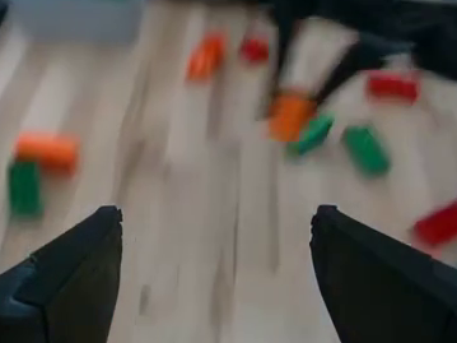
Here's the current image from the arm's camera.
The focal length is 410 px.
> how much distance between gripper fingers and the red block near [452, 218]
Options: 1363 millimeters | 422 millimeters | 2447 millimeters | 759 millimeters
422 millimeters
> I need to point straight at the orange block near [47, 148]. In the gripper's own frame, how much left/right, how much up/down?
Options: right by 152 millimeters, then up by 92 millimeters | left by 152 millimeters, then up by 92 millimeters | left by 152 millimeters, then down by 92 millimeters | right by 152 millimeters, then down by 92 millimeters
left by 152 millimeters, then down by 92 millimeters
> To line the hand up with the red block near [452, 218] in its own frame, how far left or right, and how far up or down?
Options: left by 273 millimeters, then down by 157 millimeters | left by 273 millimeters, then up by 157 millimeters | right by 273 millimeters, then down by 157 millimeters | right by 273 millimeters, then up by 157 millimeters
right by 273 millimeters, then down by 157 millimeters
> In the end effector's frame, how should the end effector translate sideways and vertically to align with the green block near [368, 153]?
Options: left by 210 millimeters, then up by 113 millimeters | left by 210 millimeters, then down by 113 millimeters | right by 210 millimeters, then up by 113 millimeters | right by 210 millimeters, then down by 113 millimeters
right by 210 millimeters, then down by 113 millimeters
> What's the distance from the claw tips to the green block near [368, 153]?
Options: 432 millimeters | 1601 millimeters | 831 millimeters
432 millimeters
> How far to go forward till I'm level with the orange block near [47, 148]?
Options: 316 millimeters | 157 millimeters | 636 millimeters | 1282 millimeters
316 millimeters
